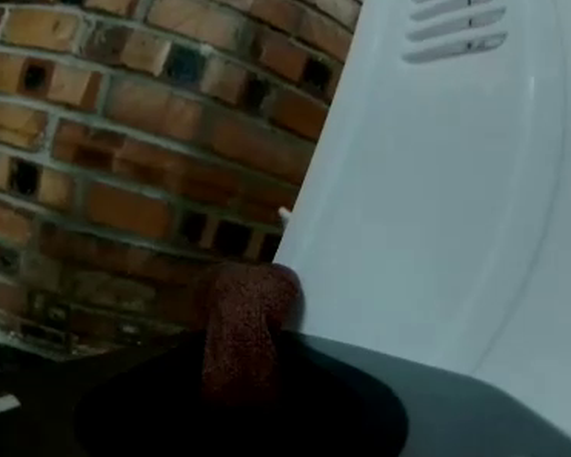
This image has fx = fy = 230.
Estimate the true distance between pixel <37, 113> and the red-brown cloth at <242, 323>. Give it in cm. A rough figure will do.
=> 31 cm
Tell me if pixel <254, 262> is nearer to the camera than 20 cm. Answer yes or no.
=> no
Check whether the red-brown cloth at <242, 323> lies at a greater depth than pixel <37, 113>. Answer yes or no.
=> no
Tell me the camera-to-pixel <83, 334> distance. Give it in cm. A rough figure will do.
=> 24 cm
